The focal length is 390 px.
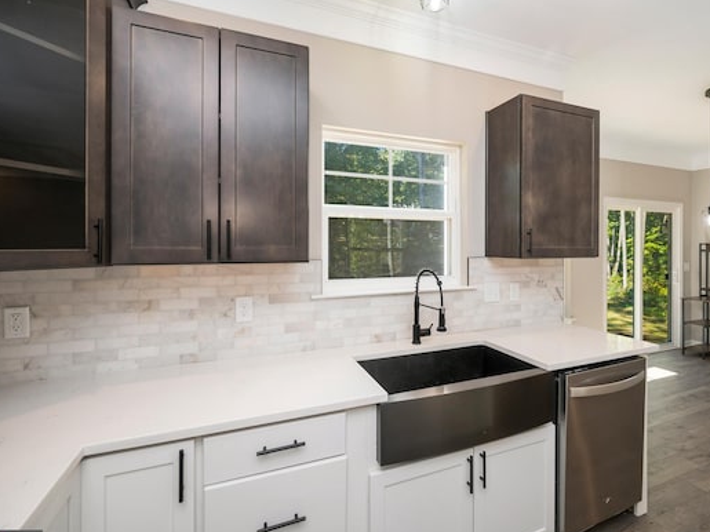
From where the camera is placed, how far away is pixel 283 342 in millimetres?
2043

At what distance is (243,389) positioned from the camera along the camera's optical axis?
5.04ft

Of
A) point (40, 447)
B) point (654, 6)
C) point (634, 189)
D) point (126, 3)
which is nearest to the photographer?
point (40, 447)

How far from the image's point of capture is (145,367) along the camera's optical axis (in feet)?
6.10

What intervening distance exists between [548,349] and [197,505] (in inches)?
64.8

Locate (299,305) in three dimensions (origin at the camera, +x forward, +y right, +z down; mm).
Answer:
(2064, -279, 206)

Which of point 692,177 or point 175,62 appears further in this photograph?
point 692,177

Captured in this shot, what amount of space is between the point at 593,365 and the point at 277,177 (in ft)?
5.70

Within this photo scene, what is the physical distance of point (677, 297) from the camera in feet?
16.9

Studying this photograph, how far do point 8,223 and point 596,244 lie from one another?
2674 mm

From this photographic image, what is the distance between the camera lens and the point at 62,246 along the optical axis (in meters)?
1.34

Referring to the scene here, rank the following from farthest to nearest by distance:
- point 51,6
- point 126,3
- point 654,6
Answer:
point 654,6
point 126,3
point 51,6

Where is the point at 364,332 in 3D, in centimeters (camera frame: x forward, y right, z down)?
(218, 6, 38)

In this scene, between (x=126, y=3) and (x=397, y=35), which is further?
(x=397, y=35)

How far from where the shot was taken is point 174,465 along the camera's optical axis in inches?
48.5

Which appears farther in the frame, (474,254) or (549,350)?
(474,254)

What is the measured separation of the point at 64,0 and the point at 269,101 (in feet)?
2.28

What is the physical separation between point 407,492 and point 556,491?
32.6 inches

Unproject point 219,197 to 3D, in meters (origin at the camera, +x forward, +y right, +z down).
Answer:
(1.63, -0.54, -0.27)

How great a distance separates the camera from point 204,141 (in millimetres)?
1603

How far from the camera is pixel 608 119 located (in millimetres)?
3856

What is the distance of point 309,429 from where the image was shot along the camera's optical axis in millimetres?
1354

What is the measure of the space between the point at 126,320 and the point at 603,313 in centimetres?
494
